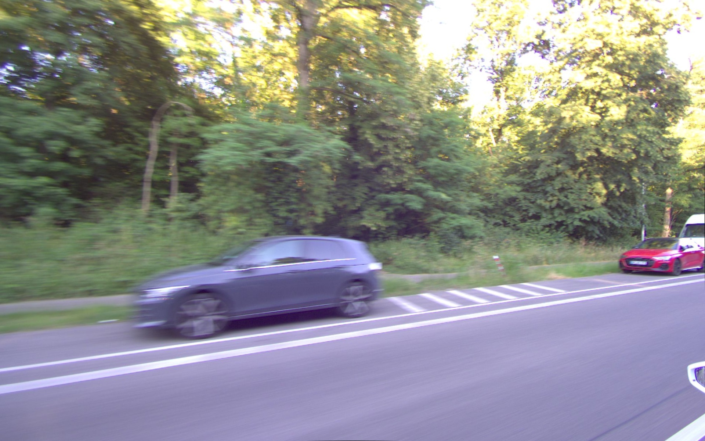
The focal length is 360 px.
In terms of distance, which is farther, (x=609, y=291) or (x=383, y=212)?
(x=383, y=212)

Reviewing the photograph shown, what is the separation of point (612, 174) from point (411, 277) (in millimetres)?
18488

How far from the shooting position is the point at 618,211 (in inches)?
945

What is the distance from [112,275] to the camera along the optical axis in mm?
9418

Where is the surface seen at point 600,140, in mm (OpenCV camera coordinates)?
(13889, -4481, 20487)

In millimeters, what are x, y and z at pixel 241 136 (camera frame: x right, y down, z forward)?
(-3947, -2888, 12550)

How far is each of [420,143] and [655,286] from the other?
37.7 ft

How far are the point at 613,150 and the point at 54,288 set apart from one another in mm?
25630

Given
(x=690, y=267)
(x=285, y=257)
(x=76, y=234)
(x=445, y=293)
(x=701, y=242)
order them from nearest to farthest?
(x=285, y=257) → (x=445, y=293) → (x=76, y=234) → (x=690, y=267) → (x=701, y=242)

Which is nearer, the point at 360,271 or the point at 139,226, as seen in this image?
the point at 360,271

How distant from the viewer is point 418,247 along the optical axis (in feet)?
52.1

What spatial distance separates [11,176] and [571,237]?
1108 inches

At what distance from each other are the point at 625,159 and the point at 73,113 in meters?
29.6

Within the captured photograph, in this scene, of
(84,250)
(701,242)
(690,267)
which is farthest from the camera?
(701,242)

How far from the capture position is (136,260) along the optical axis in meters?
10.1

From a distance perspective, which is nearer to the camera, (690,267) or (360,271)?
(360,271)

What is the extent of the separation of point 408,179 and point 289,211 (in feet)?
21.4

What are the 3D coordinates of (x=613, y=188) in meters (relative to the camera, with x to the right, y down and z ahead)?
(16.05, -2.09, 22.52)

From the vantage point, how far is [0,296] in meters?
8.13

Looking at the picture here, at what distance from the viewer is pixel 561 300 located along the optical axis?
7.62 metres

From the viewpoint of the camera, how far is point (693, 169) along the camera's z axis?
3595cm

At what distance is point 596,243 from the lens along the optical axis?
23.8 metres

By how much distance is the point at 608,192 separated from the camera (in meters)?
23.0
